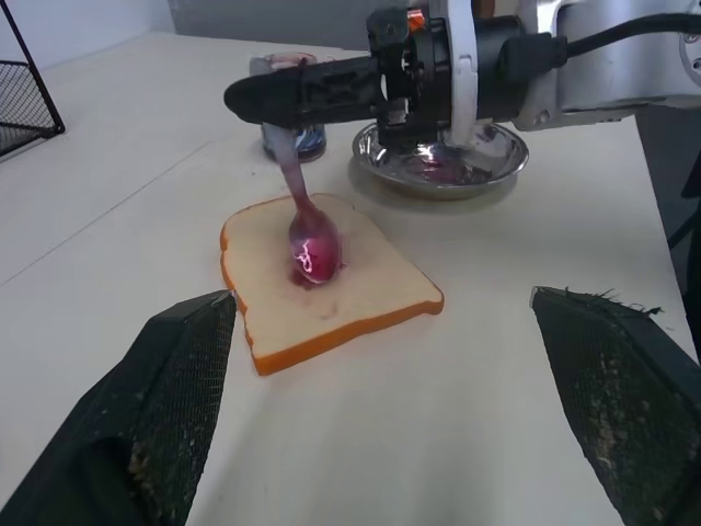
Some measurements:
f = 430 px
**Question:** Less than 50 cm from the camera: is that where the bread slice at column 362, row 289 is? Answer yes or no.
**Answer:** yes

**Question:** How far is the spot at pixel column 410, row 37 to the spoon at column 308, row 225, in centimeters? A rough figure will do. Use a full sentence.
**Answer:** A string stretched from the spot at pixel column 410, row 37 to the spoon at column 308, row 225 would measure 11 cm.

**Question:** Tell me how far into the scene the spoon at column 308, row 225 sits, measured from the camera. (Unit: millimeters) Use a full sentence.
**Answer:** Seen from the camera, the spoon at column 308, row 225 lies at a depth of 238 mm.

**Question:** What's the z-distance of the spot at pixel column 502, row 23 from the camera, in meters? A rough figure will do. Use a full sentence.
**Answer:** The estimated depth of the spot at pixel column 502, row 23 from the camera is 0.18 m.

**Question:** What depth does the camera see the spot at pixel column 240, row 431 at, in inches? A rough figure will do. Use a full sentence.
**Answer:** In camera coordinates, the spot at pixel column 240, row 431 has a depth of 7 in.

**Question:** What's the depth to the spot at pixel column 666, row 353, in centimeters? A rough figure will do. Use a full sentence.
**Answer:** Relative to the camera, the spot at pixel column 666, row 353 sits at a depth of 7 cm.

